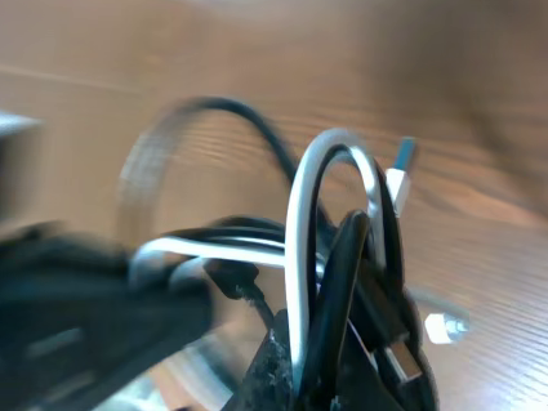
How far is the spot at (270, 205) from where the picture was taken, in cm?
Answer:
47.1
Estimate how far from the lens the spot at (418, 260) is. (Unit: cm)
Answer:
29.2
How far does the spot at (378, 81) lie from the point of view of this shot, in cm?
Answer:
33.1
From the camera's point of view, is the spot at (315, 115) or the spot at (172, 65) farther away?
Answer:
spot at (172, 65)
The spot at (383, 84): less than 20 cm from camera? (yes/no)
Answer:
No
